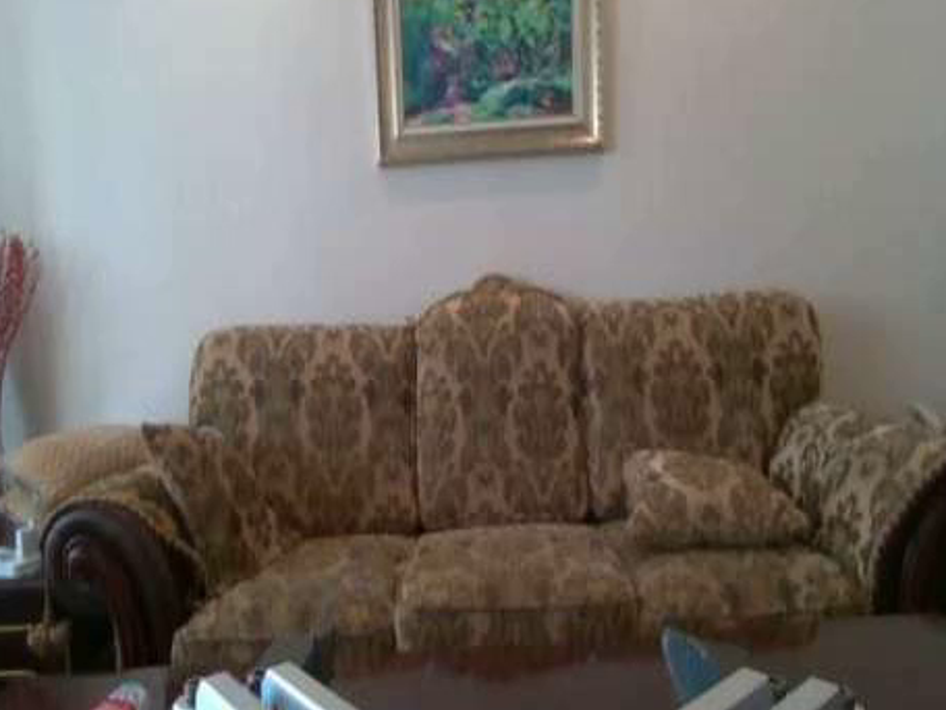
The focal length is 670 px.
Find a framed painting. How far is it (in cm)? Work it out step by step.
Position in the image: (490, 38)
Endpoints: (376, 40), (602, 32)
Size in the image = √((602 − 376)² + (40 − 32)²) = 226 px
Real size ≈ 78.3 cm
Depth = focal length × real size ÷ size in the image = 670 × 78.3 ÷ 226 = 232.1 cm
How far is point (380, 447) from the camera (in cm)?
212.7
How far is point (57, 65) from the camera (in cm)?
238.6
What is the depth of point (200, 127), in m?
2.397
